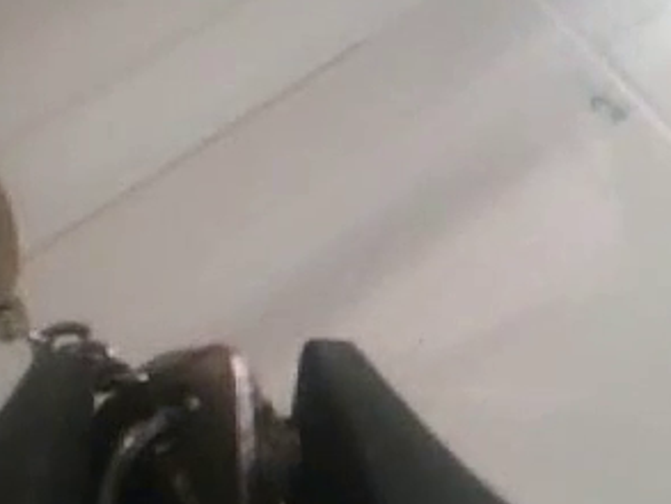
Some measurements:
So is the open drawer @ [566, 257] further from the camera than 500 millimetres, would you say? (Y/N)
N

Q: distance between the open drawer @ [566, 257] and the surface at [507, 250]? A rough figure will do. Use a full sentence.
The open drawer @ [566, 257] and the surface at [507, 250] sit about 12 millimetres from each other.

how far away is the surface at [507, 250] from the camera in this shot
A rough figure will do. Use a full sentence.
The camera is separated from the surface at [507, 250] by 232 millimetres.

What's the range from the camera to the surface at [532, 278]? A rough figure will do. Use a full sentence.
Looking through the camera, the surface at [532, 278] is about 231 millimetres away.

How distant is the surface at [523, 399] from the surface at [182, 246]? A rough figure will do. Use a full sentence.
The estimated distance from the surface at [523, 399] to the surface at [182, 246] is 71 millimetres.

